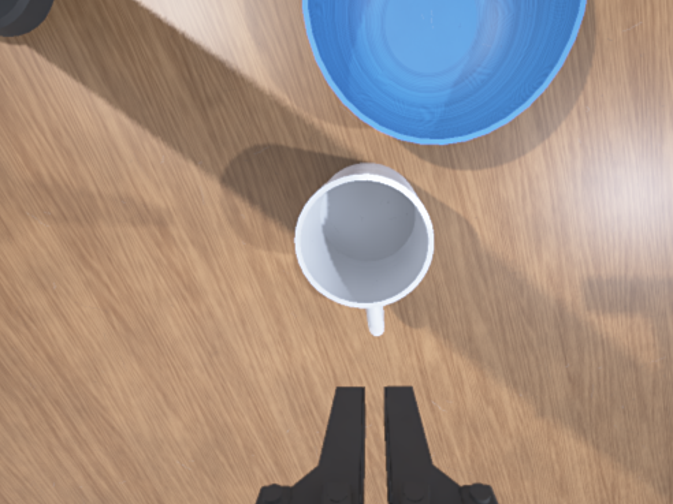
Query: In this picture, how far from the camera is the bowl located at (442, 25), in mm?
Result: The depth of the bowl located at (442, 25) is 249 mm.
Query: So how far away from us is the mug located at (364, 239) in this picture, in mm?
Result: Looking through the camera, the mug located at (364, 239) is about 300 mm away.
Query: Along the viewing direction, how far away is the surface at (621, 394), in mm?
Result: The photo places the surface at (621, 394) at a depth of 321 mm.
Query: Which is closer to where the photo was taken from, the surface at (353, 38) or the surface at (37, 291)?
Result: Of the surface at (353, 38) and the surface at (37, 291), the camera is closer to the surface at (353, 38).
Query: What distance separates the surface at (528, 56) from the bowl located at (442, 25), in mm?
Result: The real-world distance between the surface at (528, 56) and the bowl located at (442, 25) is approximately 61 mm.
Query: Distance of the surface at (37, 291) relative to the mug located at (364, 239), in mm?
Result: The estimated distance from the surface at (37, 291) to the mug located at (364, 239) is 290 mm.
